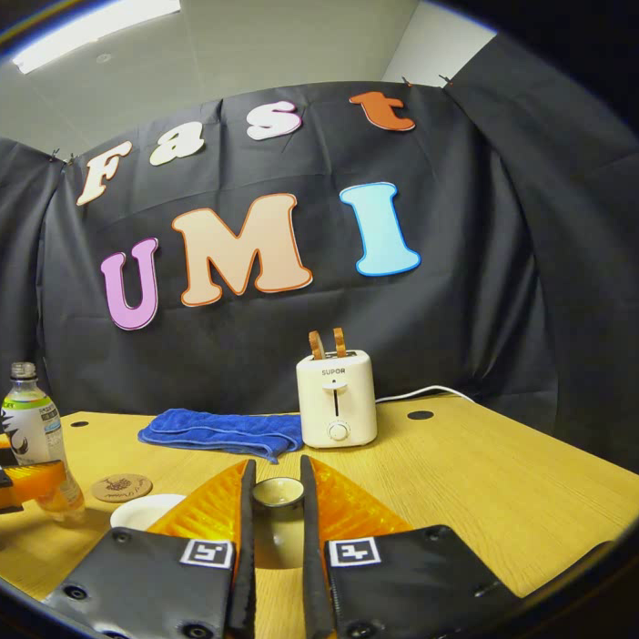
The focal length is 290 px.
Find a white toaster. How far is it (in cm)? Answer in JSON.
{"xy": [337, 390], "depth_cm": 43.8}
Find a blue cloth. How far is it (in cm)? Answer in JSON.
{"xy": [183, 429], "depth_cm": 54.4}
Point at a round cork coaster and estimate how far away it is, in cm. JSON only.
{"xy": [118, 488], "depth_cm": 31.7}
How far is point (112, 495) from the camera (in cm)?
29.2
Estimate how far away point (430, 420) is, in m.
0.497
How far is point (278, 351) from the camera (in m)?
0.792
